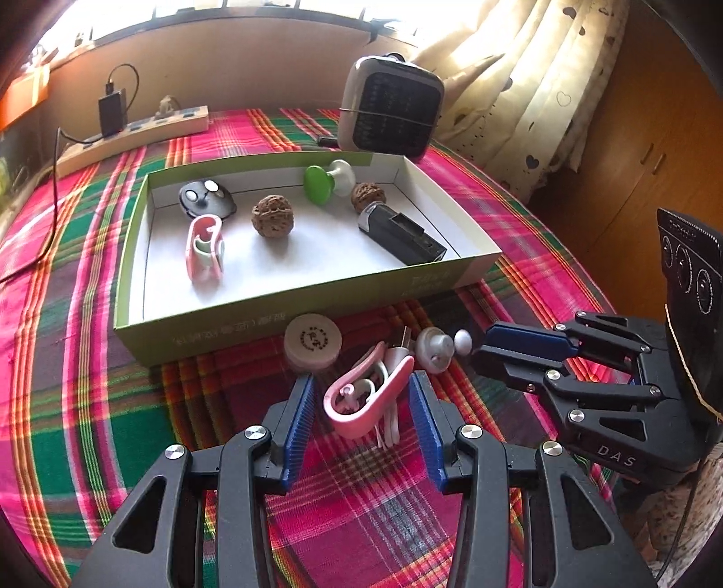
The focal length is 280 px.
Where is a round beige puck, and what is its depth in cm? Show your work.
Location: (313, 342)
Endpoints: (283, 342), (342, 342)
Size in the image = 342 − 283 = 59 px
Physical size ≈ 2.7 cm
Depth = focal length × physical size ÷ size in the image = 280 × 2.7 ÷ 59 = 12.8 cm
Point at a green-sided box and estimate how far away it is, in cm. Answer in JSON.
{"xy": [289, 312], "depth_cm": 12.9}
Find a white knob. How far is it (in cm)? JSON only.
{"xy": [436, 348], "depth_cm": 14.1}
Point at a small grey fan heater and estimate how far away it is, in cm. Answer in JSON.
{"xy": [391, 106], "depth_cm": 24.9}
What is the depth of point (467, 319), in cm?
18.6
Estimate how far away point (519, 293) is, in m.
0.224
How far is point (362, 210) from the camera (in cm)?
21.4
